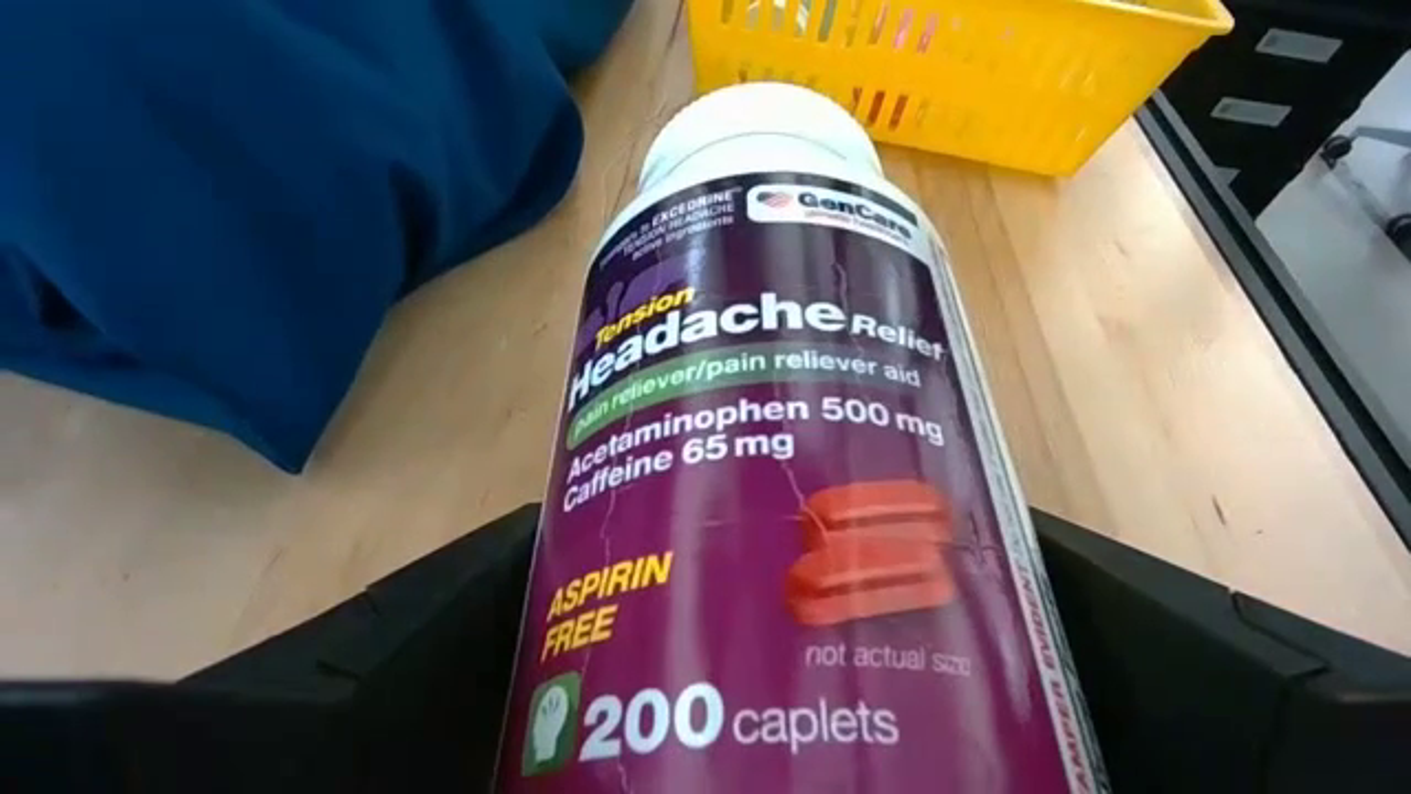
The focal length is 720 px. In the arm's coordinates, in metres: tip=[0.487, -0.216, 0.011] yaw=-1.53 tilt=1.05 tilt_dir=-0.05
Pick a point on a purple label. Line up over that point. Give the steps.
Purple label: at (759, 462)
Where the gripper would land: (778, 528)
Error right in the picture ≈ -0.012 m
Error up in the picture ≈ -0.017 m (measured in the arm's xy plane; from this camera angle, the point appears above the landing spot)
Picture right, in the arm's axes = (cos(yaw), sin(yaw)) = (cos(-1.53), sin(-1.53)) = (0.041, -0.999)
Picture up, in the arm's axes = (-sin(yaw), cos(yaw)) = (0.999, 0.041)
Move = error right × picture right + error up × picture up = -0.012 × (0.041, -0.999) + (-0.017) × (0.999, 0.041) = (-0.017, 0.011) m
Target = tip + move = (0.487, -0.216) + (-0.017, 0.011) = (0.470, -0.205) m
Distance to move = √((-0.017)² + 0.011²) = 0.02025 m
Already lined up (within 0.02 m)? 0.02025 ≥ 0.02, so no
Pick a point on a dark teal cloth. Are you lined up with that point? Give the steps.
Dark teal cloth: at (243, 199)
Where the gripper would land: (778, 528)
Error right in the picture ≈ -0.087 m
Error up in the picture ≈ 0.041 m
Picture right, in the arm's axes = (cos(yaw), sin(yaw)) = (cos(-1.53), sin(-1.53)) = (0.041, -0.999)
Picture up, in the arm's axes = (-sin(yaw), cos(yaw)) = (0.999, 0.041)
Move = error right × picture right + error up × picture up = -0.087 × (0.041, -0.999) + 0.041 × (0.999, 0.041) = (0.037, 0.089) m
Target = tip + move = (0.487, -0.216) + (0.037, 0.089) = (0.524, -0.127) m
Distance to move = √(0.037² + 0.089²) = 0.096 m
Lined up (within 0.02 m)? 0.096 ≥ 0.02, so no
